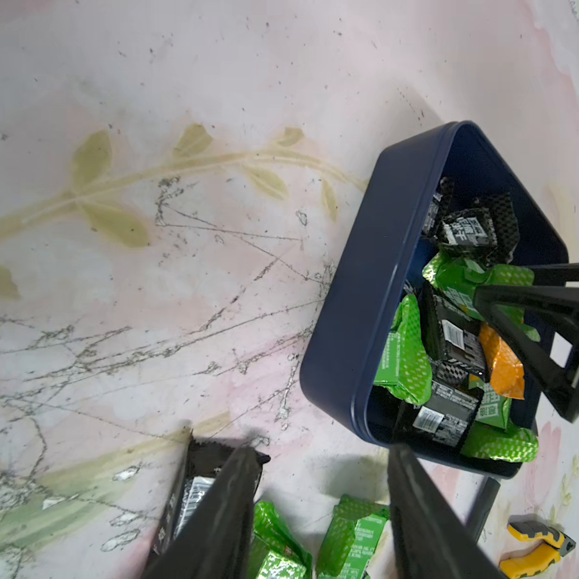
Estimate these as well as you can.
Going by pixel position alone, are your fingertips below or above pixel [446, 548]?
Above.
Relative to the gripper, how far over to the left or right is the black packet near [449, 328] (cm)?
9.2 centimetres to the right.
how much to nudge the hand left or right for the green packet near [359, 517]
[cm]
2.5 centimetres to the right.
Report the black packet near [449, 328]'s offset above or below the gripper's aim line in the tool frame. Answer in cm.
4.6 centimetres down.
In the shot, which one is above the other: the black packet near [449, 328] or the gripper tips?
The black packet near [449, 328].
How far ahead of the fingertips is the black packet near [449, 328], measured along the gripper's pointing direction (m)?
0.132 metres.
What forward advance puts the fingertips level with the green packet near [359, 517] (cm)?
6.4 centimetres.
